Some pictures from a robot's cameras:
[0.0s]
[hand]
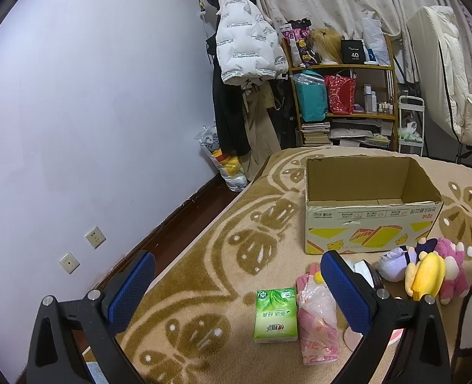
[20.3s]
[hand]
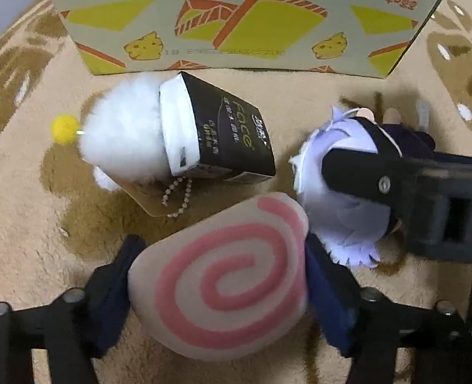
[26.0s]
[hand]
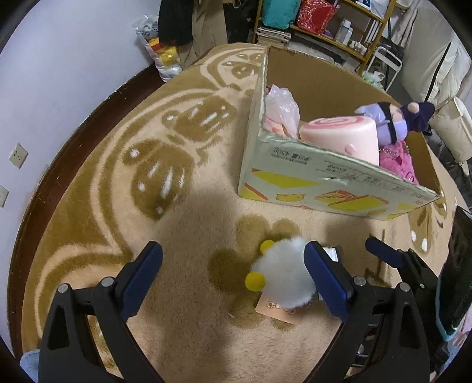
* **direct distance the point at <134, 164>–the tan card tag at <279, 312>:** 23 cm.
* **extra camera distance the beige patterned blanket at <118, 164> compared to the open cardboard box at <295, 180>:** 6 cm.
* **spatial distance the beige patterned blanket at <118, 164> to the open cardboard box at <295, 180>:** 21 cm.
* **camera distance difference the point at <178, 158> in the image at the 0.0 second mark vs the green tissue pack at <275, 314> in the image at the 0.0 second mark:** 98 cm.
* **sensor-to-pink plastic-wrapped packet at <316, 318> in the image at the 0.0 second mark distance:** 19 cm.
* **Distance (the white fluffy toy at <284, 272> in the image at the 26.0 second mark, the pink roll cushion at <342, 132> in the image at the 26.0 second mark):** 12 cm.
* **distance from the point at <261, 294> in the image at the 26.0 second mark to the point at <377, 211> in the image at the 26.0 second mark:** 17 cm.
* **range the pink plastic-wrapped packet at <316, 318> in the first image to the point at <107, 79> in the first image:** 119 cm.
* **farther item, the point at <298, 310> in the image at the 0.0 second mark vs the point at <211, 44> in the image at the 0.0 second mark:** The point at <211, 44> in the image at the 0.0 second mark.
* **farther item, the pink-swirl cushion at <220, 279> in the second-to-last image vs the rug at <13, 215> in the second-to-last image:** The rug.
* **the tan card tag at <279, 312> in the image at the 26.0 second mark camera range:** 14 cm.
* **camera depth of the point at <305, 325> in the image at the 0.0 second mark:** 19 cm.
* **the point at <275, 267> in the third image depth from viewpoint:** 13 cm.
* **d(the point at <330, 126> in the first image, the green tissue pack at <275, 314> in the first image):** 127 cm.
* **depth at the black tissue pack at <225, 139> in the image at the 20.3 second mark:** 12 cm.
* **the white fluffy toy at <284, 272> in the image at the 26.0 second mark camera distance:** 13 cm.
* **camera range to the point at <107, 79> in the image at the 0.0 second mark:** 72 cm.
